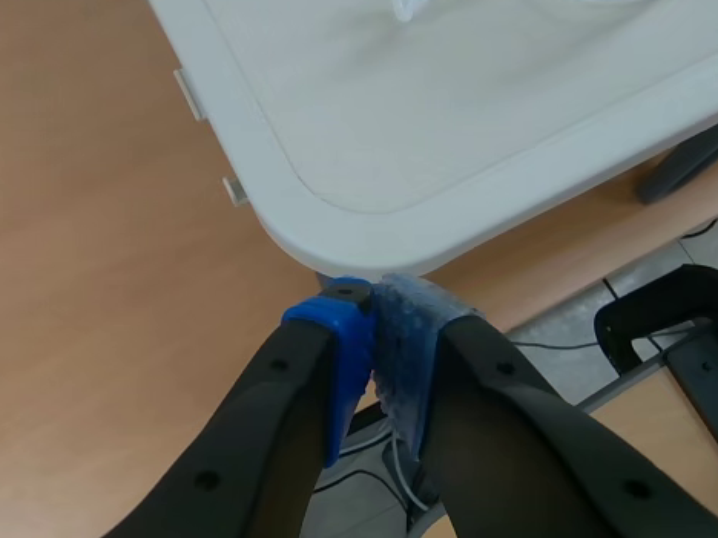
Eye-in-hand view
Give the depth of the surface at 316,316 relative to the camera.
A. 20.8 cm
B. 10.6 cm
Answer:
B
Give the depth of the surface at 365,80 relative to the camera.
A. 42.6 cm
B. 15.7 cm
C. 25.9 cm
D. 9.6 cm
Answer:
C
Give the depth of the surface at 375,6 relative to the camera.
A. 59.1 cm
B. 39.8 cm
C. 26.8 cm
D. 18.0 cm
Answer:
C
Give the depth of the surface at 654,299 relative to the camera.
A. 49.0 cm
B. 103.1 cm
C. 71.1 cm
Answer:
A
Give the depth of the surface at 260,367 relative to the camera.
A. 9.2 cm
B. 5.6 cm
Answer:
A
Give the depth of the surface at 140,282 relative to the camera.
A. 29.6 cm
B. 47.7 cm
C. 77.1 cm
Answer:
B
